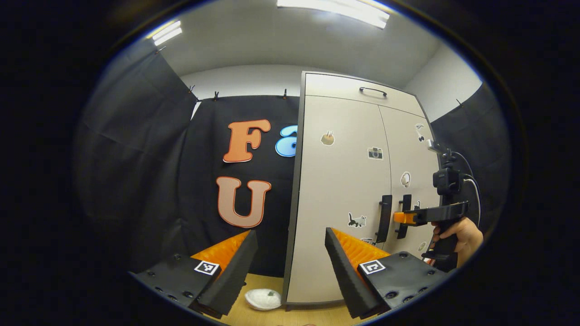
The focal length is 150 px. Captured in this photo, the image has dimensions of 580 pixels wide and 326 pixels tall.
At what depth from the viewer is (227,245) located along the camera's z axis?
0.336ft

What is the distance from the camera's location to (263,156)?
0.77 metres

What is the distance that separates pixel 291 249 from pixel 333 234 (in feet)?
0.75

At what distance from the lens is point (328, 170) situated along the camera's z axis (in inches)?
13.49

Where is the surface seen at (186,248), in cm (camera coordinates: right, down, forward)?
(-59.9, 55.0, 54.4)

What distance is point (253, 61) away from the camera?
148.6cm

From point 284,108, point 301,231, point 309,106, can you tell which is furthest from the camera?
point 284,108

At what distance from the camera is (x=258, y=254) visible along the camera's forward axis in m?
0.66

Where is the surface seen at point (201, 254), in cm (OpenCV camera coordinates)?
(-7.0, 8.1, 7.7)

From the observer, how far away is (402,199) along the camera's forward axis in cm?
30.4

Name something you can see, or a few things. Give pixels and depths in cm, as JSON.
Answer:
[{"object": "shoe cabinet", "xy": [344, 181], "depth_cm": 33.4}]

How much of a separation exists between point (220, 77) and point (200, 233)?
2.01 m

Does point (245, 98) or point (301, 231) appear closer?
point (301, 231)

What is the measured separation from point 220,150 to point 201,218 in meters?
0.47

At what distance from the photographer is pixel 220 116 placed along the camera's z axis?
0.85 meters

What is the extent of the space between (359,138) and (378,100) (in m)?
0.23

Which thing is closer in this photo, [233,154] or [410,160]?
[410,160]

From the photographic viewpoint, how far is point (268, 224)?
68.7cm
